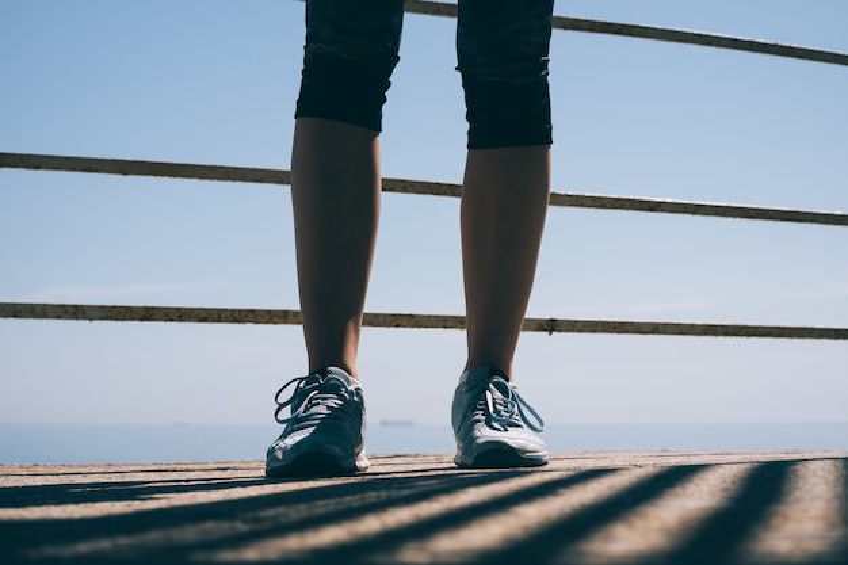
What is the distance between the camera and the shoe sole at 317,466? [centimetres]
135 centimetres
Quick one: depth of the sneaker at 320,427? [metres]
1.38 metres
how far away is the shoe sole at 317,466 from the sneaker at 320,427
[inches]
2 inches
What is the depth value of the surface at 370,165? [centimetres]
149 centimetres
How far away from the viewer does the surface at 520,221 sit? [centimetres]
154 centimetres
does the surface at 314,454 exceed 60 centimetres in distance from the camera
Yes
